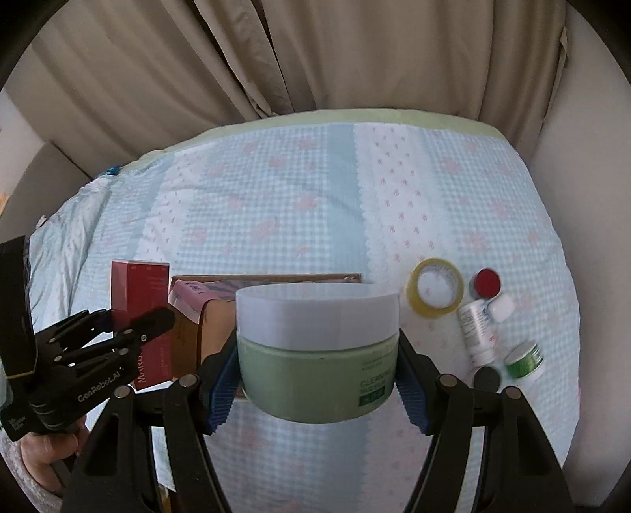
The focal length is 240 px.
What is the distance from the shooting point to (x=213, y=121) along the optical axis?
2.213 feet

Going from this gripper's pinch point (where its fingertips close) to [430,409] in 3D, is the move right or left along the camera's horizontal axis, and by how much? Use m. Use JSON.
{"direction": "right", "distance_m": 0.036}

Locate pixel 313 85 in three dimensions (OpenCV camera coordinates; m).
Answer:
(-0.007, -0.571, 0.598)

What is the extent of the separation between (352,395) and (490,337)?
1.154 ft

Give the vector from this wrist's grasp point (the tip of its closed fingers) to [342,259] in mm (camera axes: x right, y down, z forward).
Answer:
(44, -52, 288)

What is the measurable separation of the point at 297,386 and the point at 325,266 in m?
0.348

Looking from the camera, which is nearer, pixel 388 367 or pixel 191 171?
pixel 388 367

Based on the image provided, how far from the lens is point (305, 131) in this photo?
56.3 cm

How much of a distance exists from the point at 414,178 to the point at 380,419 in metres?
0.458

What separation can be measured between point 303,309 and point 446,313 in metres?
0.358

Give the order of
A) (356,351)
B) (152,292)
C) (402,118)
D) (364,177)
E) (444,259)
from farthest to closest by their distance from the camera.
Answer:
(402,118) → (364,177) → (444,259) → (152,292) → (356,351)

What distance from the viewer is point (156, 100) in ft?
1.738

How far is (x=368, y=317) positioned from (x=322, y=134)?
59.3cm

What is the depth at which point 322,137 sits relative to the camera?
54.4cm

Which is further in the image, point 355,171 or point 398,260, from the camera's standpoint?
point 355,171

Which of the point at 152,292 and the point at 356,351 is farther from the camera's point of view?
the point at 152,292

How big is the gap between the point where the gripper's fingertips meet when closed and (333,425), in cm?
27.7

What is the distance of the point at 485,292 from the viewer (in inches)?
12.79

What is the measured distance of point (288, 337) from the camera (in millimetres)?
72

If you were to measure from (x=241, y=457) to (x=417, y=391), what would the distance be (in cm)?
39.5

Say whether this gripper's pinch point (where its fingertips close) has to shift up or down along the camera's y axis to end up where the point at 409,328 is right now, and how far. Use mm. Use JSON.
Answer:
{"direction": "down", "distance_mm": 60}

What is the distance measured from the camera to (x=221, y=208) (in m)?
0.506

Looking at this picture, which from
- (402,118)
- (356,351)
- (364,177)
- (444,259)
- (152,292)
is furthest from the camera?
(402,118)

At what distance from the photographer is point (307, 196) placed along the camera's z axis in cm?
47.9

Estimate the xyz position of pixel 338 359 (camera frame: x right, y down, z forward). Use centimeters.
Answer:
(0.7, 2.9, 7.2)

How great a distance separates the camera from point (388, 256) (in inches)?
15.99

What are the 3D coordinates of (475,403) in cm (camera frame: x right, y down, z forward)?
(5.5, 4.6, 6.0)
